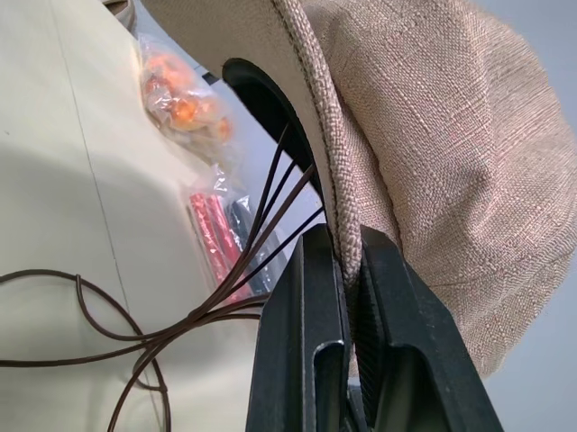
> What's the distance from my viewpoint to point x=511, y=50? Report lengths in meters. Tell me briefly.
The depth of point x=511, y=50 is 0.124 meters.
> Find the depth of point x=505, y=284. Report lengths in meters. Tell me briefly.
Along the camera's viewing axis, point x=505, y=284 is 0.105 meters out.
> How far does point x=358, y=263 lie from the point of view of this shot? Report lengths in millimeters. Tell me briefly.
Point x=358, y=263 appears at a camera distance of 73 millimeters.
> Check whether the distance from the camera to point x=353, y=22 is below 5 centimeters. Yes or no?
no
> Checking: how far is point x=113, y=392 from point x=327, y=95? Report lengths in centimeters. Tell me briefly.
Going straight from point x=113, y=392 to point x=327, y=95 covers 26.2 centimeters.
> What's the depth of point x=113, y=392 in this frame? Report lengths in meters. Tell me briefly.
The z-distance from the camera to point x=113, y=392 is 0.246 meters.
